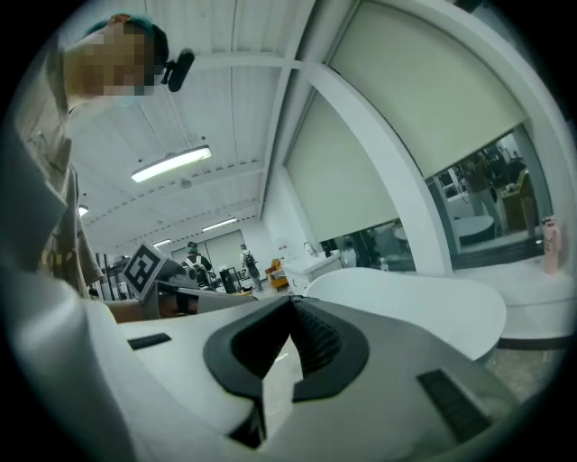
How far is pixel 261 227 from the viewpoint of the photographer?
5279mm

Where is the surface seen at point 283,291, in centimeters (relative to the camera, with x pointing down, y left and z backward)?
(161.2, 13.6, -331.6)

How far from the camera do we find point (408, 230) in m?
0.725

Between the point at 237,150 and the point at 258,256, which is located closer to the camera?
the point at 237,150

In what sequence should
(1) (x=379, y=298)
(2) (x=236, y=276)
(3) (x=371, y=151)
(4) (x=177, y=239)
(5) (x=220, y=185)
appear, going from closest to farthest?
(3) (x=371, y=151), (1) (x=379, y=298), (5) (x=220, y=185), (4) (x=177, y=239), (2) (x=236, y=276)

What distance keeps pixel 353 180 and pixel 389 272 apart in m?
0.890

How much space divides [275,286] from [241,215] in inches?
106.51

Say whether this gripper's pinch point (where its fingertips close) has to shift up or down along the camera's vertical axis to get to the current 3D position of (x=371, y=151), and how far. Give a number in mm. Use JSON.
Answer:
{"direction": "up", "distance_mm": 602}

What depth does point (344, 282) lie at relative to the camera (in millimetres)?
1203

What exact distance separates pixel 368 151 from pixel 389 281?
999 millimetres

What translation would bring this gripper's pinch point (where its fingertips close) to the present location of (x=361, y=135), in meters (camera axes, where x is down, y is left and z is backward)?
(-0.735, -0.540, -0.702)

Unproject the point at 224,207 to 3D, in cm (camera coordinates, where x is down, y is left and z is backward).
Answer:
(-70.2, 202.2, -405.0)

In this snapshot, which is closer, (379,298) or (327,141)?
(379,298)

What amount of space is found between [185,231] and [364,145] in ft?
17.322

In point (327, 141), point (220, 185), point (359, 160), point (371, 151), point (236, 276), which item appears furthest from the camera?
point (236, 276)

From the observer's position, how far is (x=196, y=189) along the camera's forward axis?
265.0 centimetres

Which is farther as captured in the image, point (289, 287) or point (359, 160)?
point (289, 287)

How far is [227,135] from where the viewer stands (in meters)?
1.734

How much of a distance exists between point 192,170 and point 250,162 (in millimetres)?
1121

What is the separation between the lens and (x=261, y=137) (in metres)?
2.048

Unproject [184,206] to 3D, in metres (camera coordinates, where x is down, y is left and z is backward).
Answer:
(-0.600, 2.713, -3.008)

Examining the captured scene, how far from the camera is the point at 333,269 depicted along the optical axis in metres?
1.486

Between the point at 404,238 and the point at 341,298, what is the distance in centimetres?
81.2

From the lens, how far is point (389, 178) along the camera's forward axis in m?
0.749

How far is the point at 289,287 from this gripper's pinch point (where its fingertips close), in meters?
3.661

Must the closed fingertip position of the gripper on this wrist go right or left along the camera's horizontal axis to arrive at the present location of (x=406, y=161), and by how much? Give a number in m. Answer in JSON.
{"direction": "right", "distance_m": 0.730}

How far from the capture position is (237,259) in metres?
5.049
